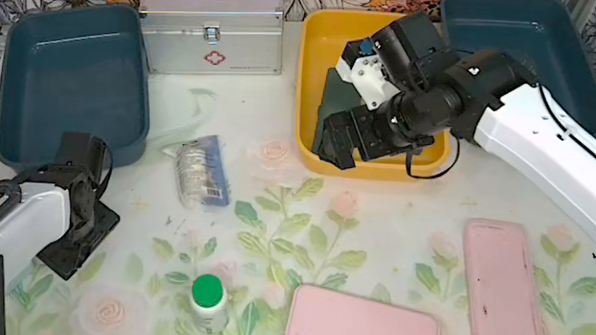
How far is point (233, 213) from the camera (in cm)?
97.8
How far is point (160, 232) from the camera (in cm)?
95.7
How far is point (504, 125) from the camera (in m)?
0.53
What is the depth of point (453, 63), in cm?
63.5
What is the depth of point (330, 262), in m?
0.92
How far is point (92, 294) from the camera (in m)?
0.89
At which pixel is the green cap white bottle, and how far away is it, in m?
(208, 296), 0.791 m
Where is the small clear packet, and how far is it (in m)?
(201, 179), 0.984 m
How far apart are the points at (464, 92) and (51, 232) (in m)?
0.43
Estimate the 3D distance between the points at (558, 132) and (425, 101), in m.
0.12
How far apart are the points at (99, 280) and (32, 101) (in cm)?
39.2
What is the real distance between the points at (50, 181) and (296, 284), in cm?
41.0
